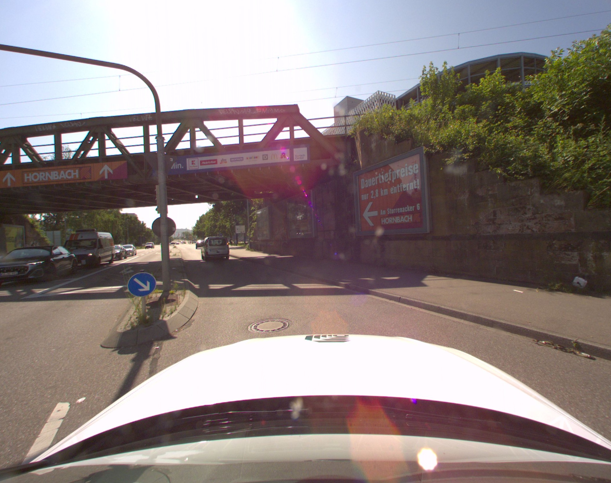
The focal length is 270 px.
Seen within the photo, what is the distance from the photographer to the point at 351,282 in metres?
8.38

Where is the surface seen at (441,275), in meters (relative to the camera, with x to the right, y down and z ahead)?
(4.35, 1.08, 8.28)

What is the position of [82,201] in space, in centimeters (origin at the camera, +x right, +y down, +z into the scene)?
(-1680, -304, 2146)

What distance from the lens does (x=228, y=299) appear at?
7.53 metres

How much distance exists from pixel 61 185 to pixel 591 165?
23167mm

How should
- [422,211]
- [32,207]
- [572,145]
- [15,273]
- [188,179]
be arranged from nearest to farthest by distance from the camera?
[572,145]
[422,211]
[15,273]
[188,179]
[32,207]

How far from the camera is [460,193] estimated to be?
7.69 meters

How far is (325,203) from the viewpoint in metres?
15.0

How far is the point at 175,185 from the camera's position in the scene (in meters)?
18.5

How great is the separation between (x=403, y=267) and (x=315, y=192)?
7.99m

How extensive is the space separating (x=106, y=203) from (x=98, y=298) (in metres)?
18.6

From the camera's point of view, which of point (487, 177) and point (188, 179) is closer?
point (487, 177)

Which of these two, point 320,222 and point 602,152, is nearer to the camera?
point 602,152

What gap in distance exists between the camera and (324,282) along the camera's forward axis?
29.8ft

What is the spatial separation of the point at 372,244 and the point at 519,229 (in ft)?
18.5

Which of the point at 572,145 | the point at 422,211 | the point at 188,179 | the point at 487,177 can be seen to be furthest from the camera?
the point at 188,179

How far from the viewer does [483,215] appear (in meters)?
7.13

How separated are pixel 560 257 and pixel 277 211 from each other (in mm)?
18801

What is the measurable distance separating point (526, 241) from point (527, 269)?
681 millimetres

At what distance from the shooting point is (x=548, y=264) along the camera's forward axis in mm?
5765

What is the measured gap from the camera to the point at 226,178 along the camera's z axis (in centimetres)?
1525

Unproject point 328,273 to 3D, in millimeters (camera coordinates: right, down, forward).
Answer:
(945, 1256, 10732)

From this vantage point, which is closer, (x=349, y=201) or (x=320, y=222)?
(x=349, y=201)
